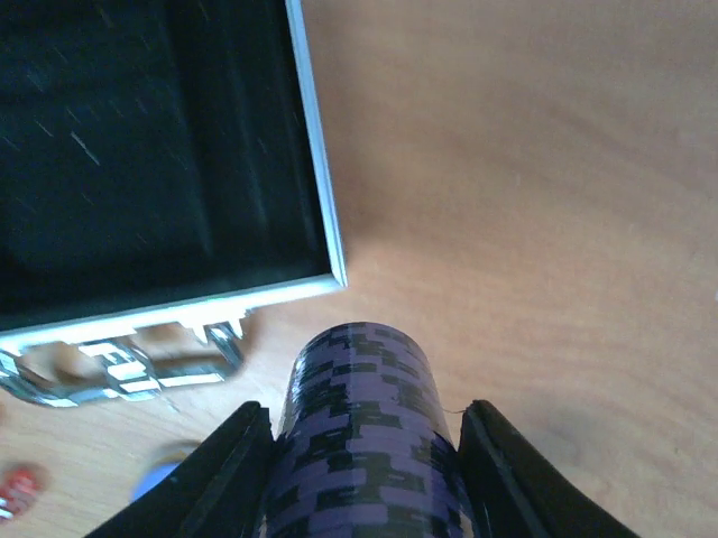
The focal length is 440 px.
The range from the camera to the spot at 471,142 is 20 centimetres.
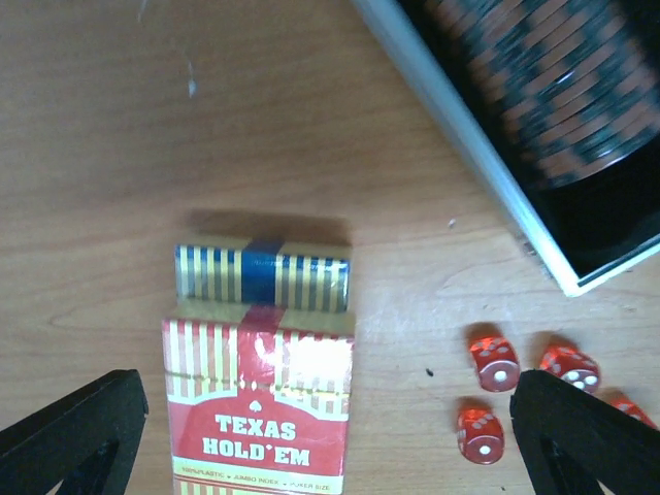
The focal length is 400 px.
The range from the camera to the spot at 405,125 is 15 centimetres.
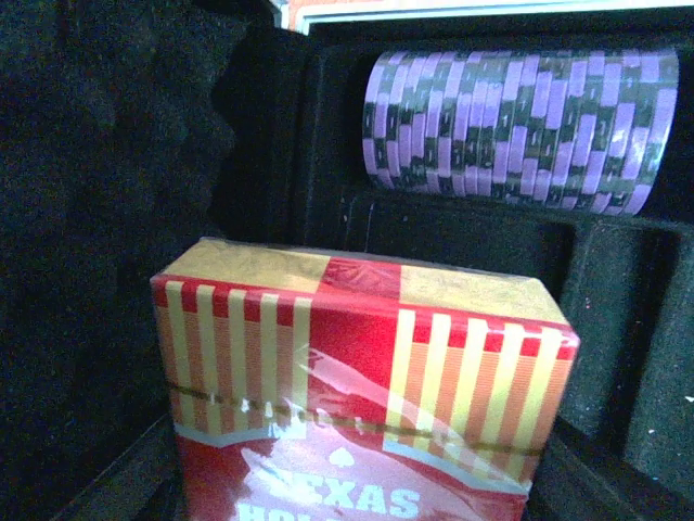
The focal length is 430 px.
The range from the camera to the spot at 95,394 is 10 centimetres.
